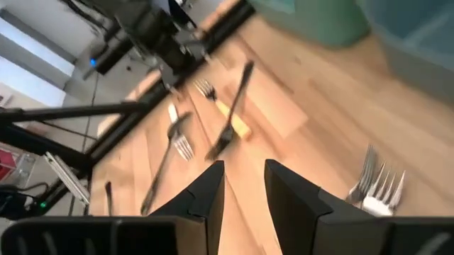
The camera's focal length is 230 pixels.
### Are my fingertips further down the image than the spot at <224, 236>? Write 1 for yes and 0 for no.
0.

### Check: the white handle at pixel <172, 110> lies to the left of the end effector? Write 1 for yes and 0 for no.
1

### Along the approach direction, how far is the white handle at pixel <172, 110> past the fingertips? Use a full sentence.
The white handle at pixel <172, 110> lies ahead of the gripper tips, along the gripper axis, by 38.7 centimetres.

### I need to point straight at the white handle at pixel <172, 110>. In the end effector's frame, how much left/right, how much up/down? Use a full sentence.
The gripper should go 12.4 centimetres to the left and 8.4 centimetres down.

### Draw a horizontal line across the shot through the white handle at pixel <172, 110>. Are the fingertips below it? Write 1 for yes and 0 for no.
1.

